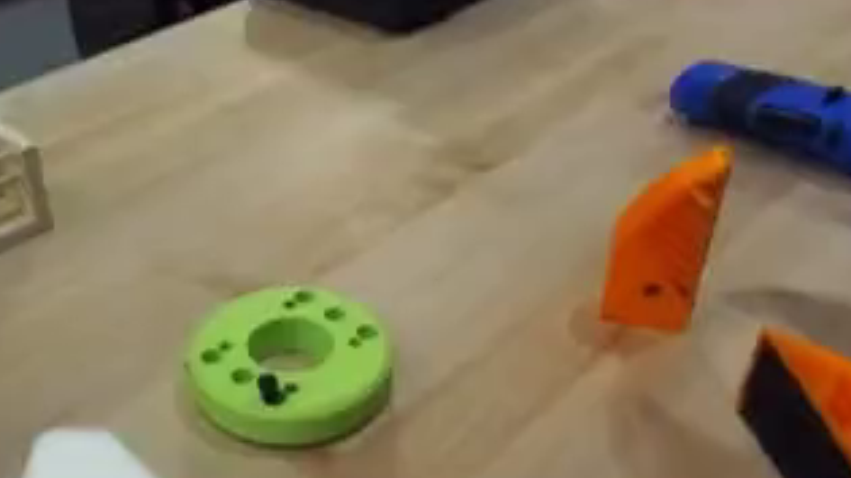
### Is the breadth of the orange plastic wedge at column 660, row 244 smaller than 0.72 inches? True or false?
False

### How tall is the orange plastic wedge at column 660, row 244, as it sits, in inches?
Around 3.2 inches

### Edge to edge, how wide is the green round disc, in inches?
Around 3.4 inches

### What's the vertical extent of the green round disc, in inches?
Around 1.1 inches

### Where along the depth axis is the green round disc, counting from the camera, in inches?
Around 17.4 inches

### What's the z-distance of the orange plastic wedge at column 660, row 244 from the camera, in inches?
Around 17.0 inches

